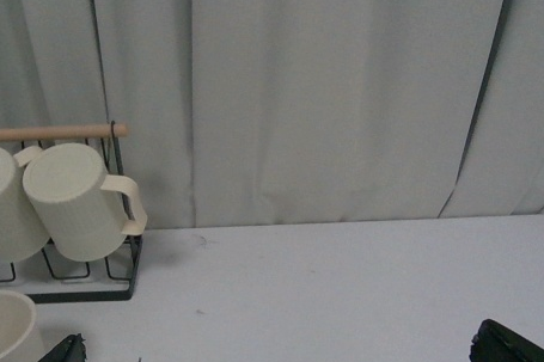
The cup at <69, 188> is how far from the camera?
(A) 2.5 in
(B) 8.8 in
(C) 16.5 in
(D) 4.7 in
C
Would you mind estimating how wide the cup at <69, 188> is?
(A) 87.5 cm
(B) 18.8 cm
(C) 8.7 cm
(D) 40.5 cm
C
